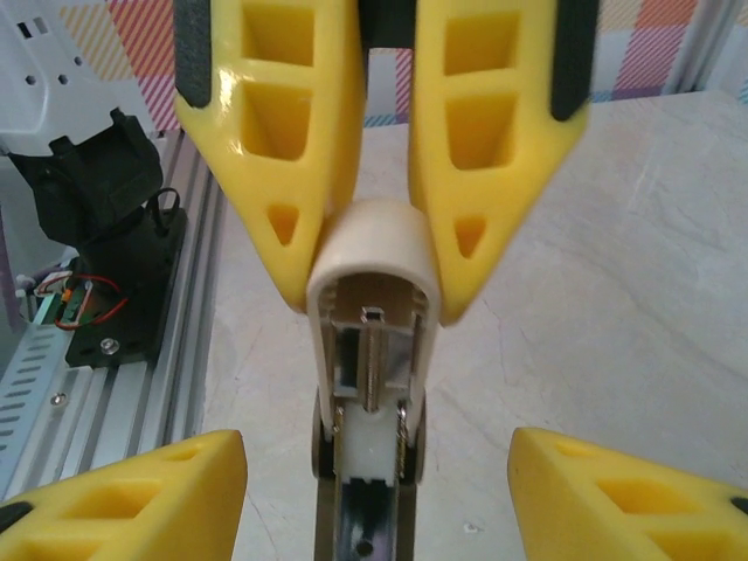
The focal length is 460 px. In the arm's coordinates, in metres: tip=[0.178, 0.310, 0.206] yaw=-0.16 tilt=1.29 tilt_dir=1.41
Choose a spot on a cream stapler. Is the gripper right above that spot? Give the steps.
Cream stapler: pixel (372, 263)
Where the gripper would land: (376, 490)
Offset right in the picture ≈ 0.000 m
Offset up in the picture ≈ 0.007 m
Picture right, in the arm's axes = (cos(yaw), sin(yaw)) = (cos(-0.16), sin(-0.16)) = (0.987, -0.159)
Picture up, in the arm's axes = (-sin(yaw), cos(yaw)) = (0.159, 0.987)
Move = offset right × picture right + offset up × picture up = 0.000 × (0.987, -0.159) + 0.007 × (0.159, 0.987) = (0.001, 0.007) m
Target = tip + move = (0.178, 0.310) + (0.001, 0.007) = (0.179, 0.317) m
Length of the move = √(0.001² + 0.007²) = 0.007 m
Lined up (within 0.02 m)? 0.007 < 0.02, so yes
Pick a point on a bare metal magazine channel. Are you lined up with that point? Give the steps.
Bare metal magazine channel: pixel (368, 520)
Where the gripper would land: (376, 490)
Offset right in the picture ≈ -0.002 m
Offset up in the picture ≈ -0.004 m
Picture right, in the arm's axes = (cos(yaw), sin(yaw)) = (cos(-0.16), sin(-0.16)) = (0.987, -0.159)
Picture up, in the arm's axes = (-sin(yaw), cos(yaw)) = (0.159, 0.987)
Move = offset right × picture right + offset up × picture up = -0.002 × (0.987, -0.159) + (-0.004) × (0.159, 0.987) = (-0.003, -0.004) m
Target = tip + move = (0.178, 0.310) + (-0.003, -0.004) = (0.175, 0.306) m
Length of the move = √((-0.003)² + (-0.004)²) = 0.005 m
Lined up (within 0.02 m)? 0.005 < 0.02, so yes
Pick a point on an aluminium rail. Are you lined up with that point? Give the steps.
Aluminium rail: pixel (111, 386)
Where the gripper would land: (376, 490)
Offset right in the picture ≈ -0.200 m
Offset up in the picture ≈ 0.156 m
Picture right, in the arm's axes = (cos(yaw), sin(yaw)) = (cos(-0.16), sin(-0.16)) = (0.987, -0.159)
Picture up, in the arm's axes = (-sin(yaw), cos(yaw)) = (0.159, 0.987)
Move = offset right × picture right + offset up × picture up = -0.200 × (0.987, -0.159) + 0.156 × (0.159, 0.987) = (-0.173, 0.186) m
Target = tip + move = (0.178, 0.310) + (-0.173, 0.186) = (0.005, 0.496) m
Length of the move = √((-0.173)² + 0.186²) = 0.254 m
Lined up (within 0.02 m)? 0.254 ≥ 0.02, so no
